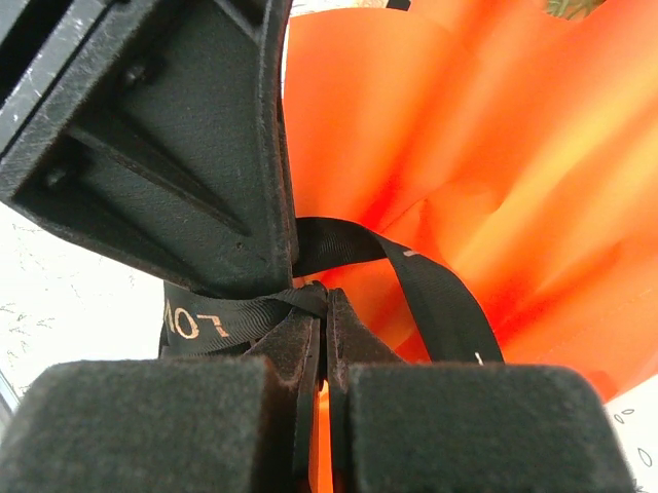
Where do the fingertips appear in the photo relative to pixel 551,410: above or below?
above

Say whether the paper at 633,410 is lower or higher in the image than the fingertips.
lower

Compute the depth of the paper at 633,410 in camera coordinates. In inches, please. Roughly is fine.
8 in

